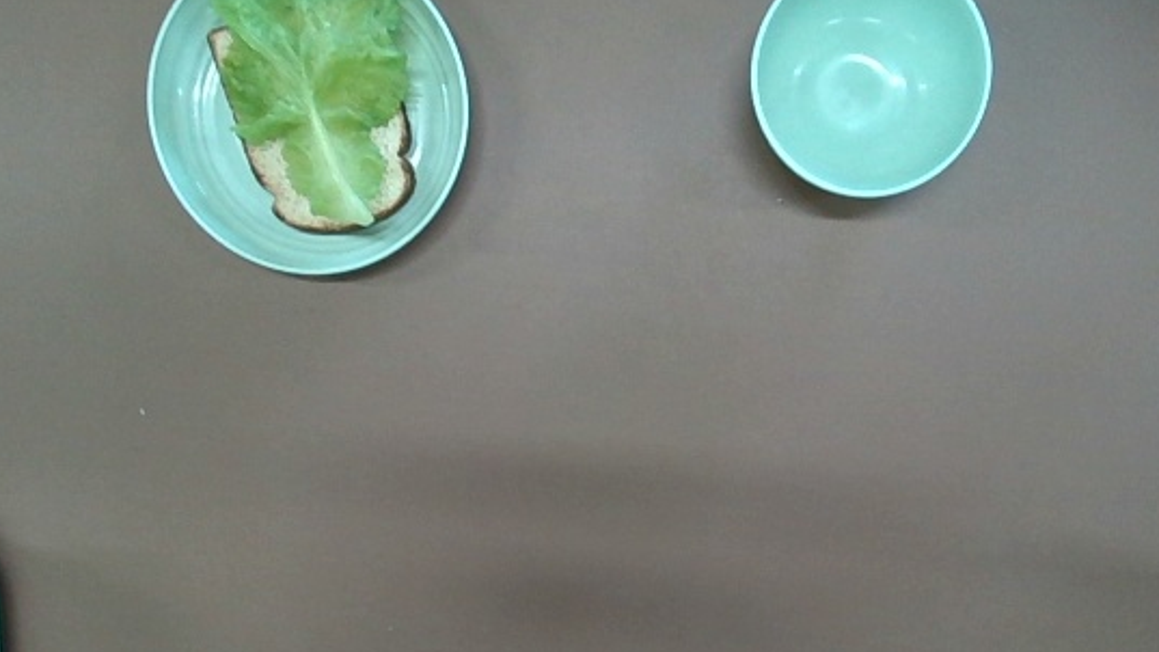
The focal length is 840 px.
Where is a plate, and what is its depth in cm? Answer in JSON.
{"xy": [201, 158], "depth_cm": 52.8}
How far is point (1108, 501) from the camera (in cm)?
54.8
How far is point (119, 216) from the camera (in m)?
0.55
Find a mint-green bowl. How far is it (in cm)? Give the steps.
Pixel: (873, 44)
Edges: (752, 72), (991, 72)
Span in pixels = 991 − 752 = 239 px
Real span ≈ 13.4 cm
Distance = focal length × real span ÷ span in pixels = 840 × 13.4 ÷ 239 = 47.1 cm
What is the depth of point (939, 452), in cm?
54.8
